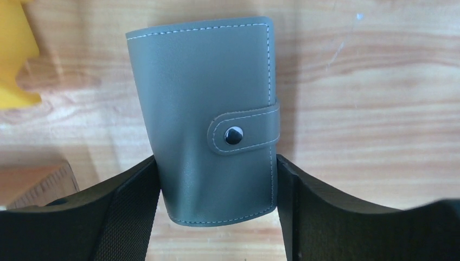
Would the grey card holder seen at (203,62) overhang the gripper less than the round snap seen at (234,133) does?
no

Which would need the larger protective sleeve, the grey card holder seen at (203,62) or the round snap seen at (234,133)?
the grey card holder

